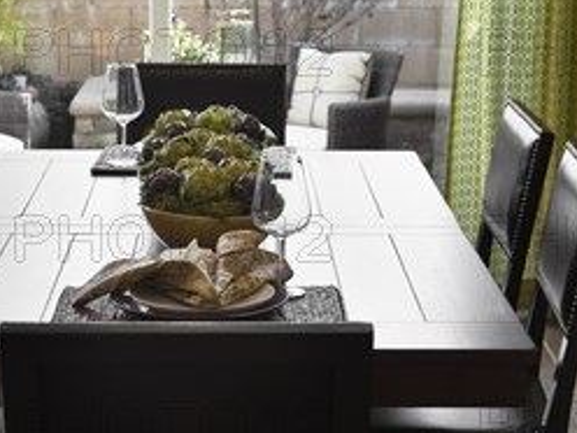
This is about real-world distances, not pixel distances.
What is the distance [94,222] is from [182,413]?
1212 mm

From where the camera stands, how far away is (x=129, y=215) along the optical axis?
122 inches

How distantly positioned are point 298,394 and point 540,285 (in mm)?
1175

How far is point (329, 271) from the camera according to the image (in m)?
2.73

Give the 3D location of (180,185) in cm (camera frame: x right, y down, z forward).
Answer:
(-18, -5, 277)

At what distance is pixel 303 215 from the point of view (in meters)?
2.64

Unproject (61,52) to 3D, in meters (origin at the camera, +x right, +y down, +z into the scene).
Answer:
(-0.68, -0.49, 5.07)

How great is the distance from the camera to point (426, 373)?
231 centimetres

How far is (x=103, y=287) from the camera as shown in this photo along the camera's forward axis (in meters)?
2.40

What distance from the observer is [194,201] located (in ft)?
9.01

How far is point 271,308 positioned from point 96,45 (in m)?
2.81

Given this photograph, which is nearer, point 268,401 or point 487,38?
point 268,401

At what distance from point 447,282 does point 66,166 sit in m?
1.18

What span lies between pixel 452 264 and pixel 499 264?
7.39 ft

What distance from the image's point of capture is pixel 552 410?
2682 mm

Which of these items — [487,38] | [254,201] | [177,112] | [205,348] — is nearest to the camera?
[205,348]

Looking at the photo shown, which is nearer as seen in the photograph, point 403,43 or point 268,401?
point 268,401

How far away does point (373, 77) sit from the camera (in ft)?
16.4

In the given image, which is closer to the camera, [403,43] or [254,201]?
[254,201]

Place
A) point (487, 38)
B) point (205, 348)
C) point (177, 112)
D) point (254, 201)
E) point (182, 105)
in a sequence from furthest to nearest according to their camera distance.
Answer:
point (487, 38)
point (182, 105)
point (177, 112)
point (254, 201)
point (205, 348)

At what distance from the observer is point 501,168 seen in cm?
338

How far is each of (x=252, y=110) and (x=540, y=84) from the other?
1199mm

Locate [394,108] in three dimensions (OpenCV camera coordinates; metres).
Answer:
(0.32, -0.33, 5.16)
